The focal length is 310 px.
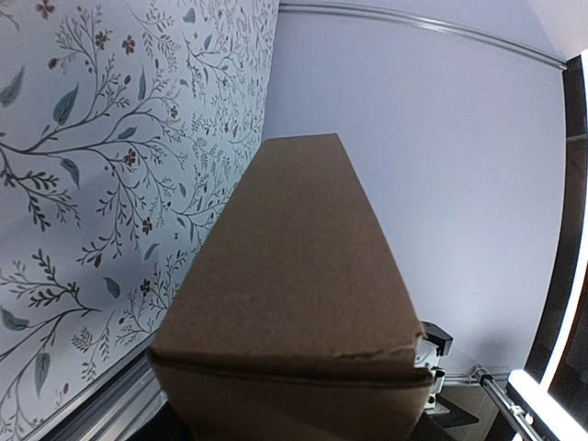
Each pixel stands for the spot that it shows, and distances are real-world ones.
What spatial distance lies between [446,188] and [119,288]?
2.556 ft

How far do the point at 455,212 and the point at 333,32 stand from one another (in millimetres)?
596

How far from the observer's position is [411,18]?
28.43 inches

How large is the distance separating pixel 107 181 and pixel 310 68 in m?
0.701

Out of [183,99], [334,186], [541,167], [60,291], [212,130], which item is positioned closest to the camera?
[334,186]

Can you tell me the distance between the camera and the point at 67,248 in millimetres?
177

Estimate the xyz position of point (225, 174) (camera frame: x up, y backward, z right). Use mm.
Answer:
(70, -511, -110)

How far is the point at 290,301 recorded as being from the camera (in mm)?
63

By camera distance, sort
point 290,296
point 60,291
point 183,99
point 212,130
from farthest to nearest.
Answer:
point 212,130 → point 183,99 → point 60,291 → point 290,296

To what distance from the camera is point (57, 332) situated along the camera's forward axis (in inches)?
6.49

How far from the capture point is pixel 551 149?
71.8cm

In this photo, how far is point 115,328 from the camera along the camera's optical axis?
0.237 meters

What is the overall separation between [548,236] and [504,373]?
0.455 m

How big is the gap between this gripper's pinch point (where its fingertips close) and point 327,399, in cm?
4.5

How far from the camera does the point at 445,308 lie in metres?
0.782

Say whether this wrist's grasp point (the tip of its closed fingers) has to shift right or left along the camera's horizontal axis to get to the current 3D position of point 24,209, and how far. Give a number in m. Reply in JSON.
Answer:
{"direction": "left", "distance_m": 0.155}

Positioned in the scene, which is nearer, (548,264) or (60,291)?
(60,291)

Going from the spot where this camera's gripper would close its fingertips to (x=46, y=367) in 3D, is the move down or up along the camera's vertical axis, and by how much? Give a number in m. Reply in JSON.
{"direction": "down", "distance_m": 0.050}

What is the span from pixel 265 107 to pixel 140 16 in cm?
60.0

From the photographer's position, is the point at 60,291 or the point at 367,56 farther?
the point at 367,56

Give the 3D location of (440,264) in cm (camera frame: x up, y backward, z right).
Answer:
(-13.0, -77.6, 40.3)

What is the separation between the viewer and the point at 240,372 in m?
0.053

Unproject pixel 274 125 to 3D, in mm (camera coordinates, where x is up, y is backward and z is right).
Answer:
(237, -795, -45)

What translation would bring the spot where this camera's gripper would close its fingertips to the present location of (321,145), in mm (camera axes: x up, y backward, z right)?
(95, -92, 17)

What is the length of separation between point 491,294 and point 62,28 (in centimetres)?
101.9

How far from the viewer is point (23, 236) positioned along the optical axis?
136 mm

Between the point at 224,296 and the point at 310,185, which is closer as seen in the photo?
the point at 224,296
